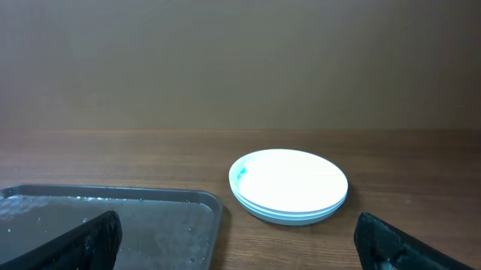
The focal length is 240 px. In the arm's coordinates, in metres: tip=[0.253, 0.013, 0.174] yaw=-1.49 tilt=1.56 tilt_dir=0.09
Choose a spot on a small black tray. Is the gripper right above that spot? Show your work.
Small black tray: pixel (170, 217)
Spot straight below the gripper: below the image
Gap right in the image ≈ -0.108 m
Gap up in the image ≈ 0.196 m
Image right, in the arm's axes = (cos(yaw), sin(yaw)) = (cos(-1.49), sin(-1.49)) = (0.081, -0.997)
Image up, in the arm's axes = (-sin(yaw), cos(yaw)) = (0.997, 0.081)
Move = gap right × image right + gap up × image up = -0.108 × (0.081, -0.997) + 0.196 × (0.997, 0.081) = (0.187, 0.124) m
Target = tip + move = (0.253, 0.013) + (0.187, 0.124) = (0.440, 0.137) m
Distance to move = √(0.187² + 0.124²) = 0.224 m
Lined up (within 0.02 m)? 0.224 ≥ 0.02, so no
